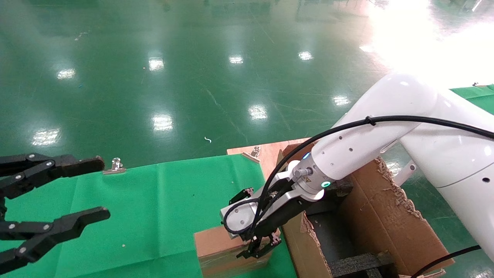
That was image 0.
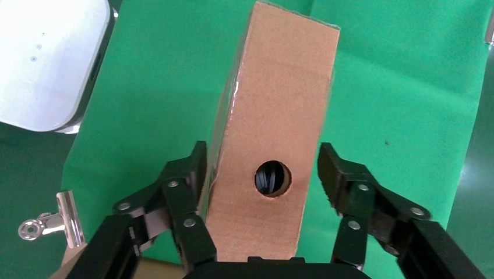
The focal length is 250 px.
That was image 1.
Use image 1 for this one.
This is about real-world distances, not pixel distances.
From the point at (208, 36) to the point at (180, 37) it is 4.1 cm.
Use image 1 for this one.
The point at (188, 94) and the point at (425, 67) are 39.0 cm apart.
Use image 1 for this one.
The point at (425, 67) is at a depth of 41.8 cm.
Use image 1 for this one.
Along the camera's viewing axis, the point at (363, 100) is 40.7 cm out.
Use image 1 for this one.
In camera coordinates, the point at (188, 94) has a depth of 38.1 cm.
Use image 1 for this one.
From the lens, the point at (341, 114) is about 40.4 cm away.
